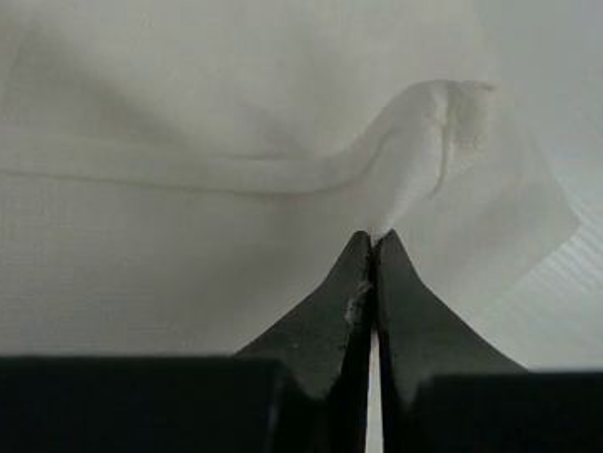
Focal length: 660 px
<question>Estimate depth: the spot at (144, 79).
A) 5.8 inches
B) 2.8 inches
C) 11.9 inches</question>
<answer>A</answer>
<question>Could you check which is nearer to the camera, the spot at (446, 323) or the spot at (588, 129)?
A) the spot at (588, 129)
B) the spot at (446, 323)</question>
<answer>B</answer>
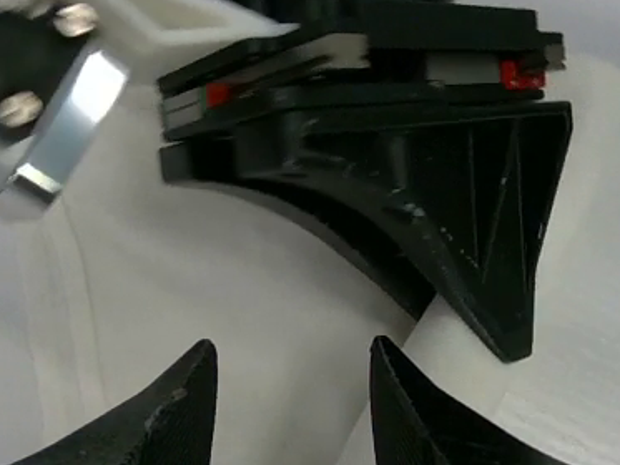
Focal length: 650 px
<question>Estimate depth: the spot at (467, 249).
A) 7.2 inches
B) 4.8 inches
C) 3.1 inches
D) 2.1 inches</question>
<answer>A</answer>
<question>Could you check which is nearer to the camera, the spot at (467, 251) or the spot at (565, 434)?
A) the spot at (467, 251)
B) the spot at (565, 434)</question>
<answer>A</answer>
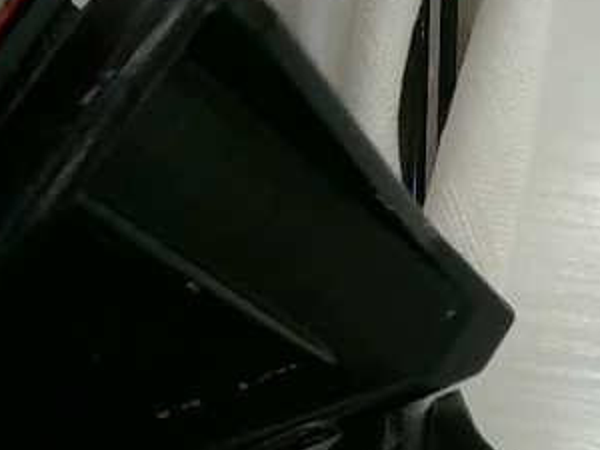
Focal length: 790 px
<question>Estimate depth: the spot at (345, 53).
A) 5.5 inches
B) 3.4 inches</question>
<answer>A</answer>
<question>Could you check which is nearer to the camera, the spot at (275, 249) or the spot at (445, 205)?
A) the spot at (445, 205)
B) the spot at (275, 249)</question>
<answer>B</answer>
